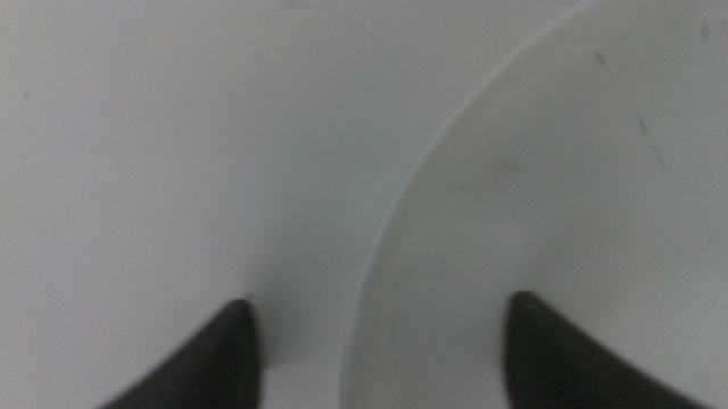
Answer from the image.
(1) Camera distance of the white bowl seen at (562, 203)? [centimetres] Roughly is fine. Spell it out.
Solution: Thirteen centimetres
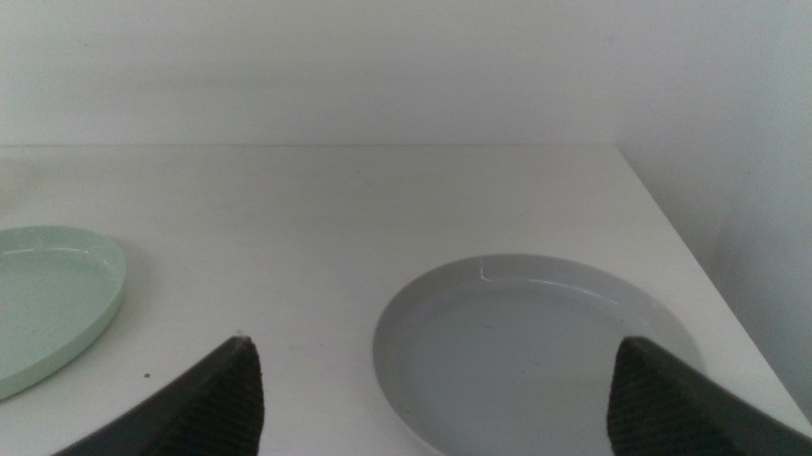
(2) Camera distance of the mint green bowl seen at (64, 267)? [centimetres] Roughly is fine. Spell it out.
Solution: Forty-three centimetres
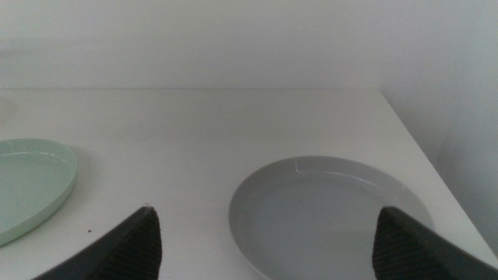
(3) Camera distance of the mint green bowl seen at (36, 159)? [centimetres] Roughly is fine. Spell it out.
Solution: Forty-three centimetres
